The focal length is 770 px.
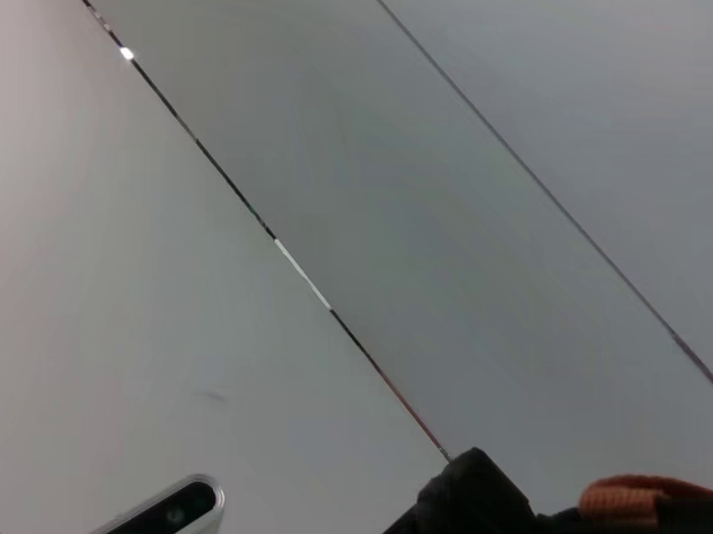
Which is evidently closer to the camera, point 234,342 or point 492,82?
point 492,82

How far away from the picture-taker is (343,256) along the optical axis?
2.633 ft

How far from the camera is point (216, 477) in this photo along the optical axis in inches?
31.38

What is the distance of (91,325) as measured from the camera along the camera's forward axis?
0.820 metres

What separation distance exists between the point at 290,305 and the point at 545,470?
1.073 feet

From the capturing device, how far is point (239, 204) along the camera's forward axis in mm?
902

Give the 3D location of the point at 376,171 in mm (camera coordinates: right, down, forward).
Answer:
(18, -86, 690)

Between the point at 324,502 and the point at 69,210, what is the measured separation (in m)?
0.418

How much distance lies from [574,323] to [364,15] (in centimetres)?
29.2

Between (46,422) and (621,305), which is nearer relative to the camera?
(621,305)

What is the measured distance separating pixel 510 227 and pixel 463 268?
80 mm

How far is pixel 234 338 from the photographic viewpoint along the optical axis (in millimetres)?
848

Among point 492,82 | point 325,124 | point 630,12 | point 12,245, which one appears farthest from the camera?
point 12,245

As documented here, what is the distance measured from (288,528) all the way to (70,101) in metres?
0.536

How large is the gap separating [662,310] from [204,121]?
54.7 cm

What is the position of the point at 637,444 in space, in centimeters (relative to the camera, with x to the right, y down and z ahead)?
(22.5, 14.2, 62.1)

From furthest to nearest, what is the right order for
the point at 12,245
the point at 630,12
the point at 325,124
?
the point at 12,245 > the point at 325,124 > the point at 630,12

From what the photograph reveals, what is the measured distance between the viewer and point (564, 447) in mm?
692

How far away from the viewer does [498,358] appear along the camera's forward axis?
69.8 cm

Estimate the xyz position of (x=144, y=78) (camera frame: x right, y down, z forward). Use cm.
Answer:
(-25.2, -22.5, 92.9)

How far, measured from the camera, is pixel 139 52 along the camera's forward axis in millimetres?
902

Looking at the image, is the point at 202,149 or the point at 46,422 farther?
the point at 202,149

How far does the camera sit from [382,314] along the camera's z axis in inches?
31.71
